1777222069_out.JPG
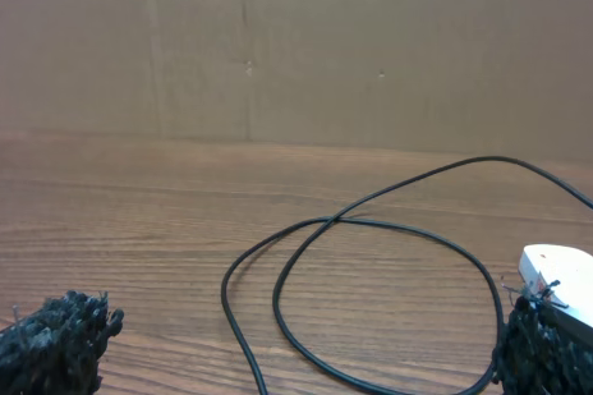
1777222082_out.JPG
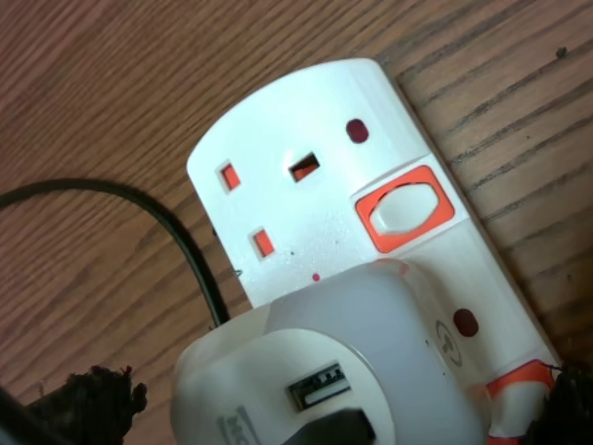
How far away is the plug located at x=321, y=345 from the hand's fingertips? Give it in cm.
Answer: 2.2 centimeters
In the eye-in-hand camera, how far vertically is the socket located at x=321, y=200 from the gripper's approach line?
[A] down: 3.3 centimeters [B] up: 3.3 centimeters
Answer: B
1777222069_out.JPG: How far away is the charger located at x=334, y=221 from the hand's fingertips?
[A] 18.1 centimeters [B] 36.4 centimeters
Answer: B
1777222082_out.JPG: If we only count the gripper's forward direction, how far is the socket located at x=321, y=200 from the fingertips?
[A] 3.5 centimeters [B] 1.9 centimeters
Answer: A
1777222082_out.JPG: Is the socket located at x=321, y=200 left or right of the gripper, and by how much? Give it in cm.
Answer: left: 0.5 centimeters
